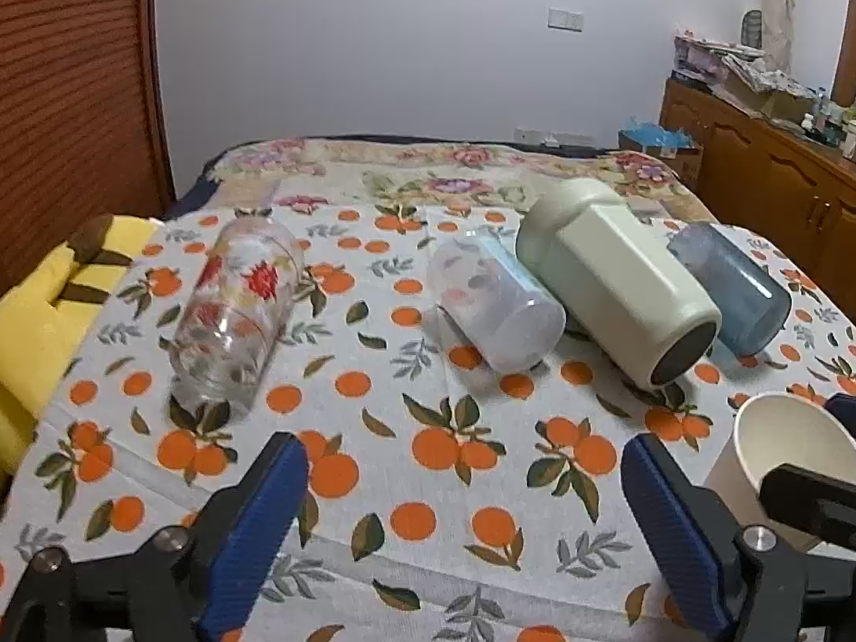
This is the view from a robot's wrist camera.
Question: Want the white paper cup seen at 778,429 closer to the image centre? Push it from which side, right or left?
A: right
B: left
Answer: A

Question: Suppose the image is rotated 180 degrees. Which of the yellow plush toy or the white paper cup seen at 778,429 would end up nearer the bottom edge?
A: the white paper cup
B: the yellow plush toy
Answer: B

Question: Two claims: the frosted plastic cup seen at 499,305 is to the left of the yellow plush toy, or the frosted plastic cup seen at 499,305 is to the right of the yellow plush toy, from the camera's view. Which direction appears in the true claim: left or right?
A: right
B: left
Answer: A

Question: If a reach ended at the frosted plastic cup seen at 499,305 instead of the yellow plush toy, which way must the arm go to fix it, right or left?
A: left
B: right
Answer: A

